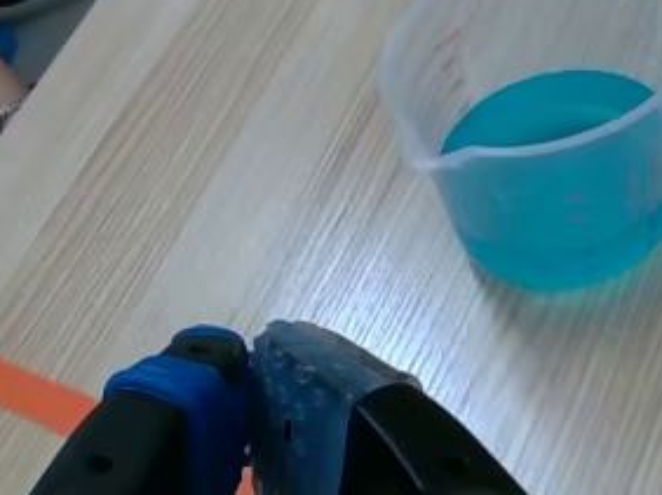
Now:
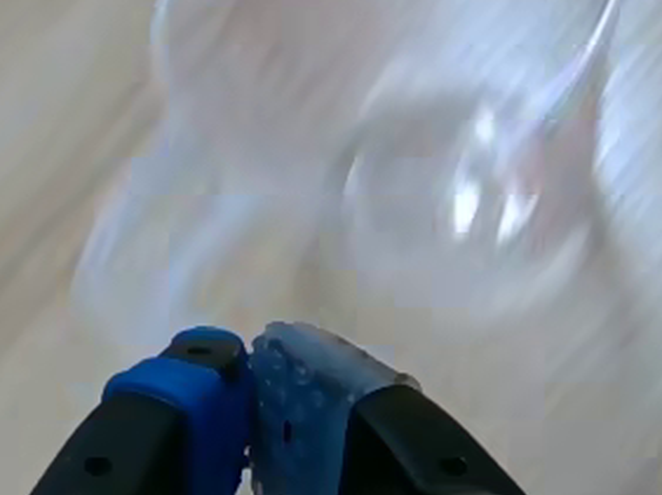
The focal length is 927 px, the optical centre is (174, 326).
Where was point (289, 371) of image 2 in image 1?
on the gripper
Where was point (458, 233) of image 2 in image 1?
out of view
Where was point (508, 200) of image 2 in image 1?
out of view
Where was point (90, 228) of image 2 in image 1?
out of view
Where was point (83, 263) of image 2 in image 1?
out of view
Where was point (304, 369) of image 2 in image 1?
on the gripper
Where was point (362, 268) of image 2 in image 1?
out of view
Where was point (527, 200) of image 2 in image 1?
out of view
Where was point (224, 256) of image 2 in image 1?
out of view
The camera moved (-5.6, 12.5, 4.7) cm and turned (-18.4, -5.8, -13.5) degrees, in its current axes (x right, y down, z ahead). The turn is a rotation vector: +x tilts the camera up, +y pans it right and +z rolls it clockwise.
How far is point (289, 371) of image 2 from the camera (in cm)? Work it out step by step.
Same point in image 1: it moves with the camera, so can't triangulate
Depth by eye ≈ 11.3 cm
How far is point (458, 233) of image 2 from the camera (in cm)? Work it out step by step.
Same point in image 1: out of view, so can't triangulate
Depth by eye ≈ 24.6 cm
